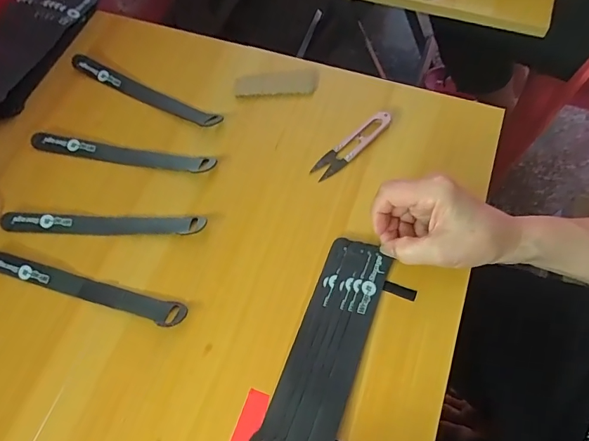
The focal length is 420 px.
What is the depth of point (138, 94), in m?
0.45
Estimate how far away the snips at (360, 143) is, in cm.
42.5
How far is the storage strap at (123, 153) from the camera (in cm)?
42.5
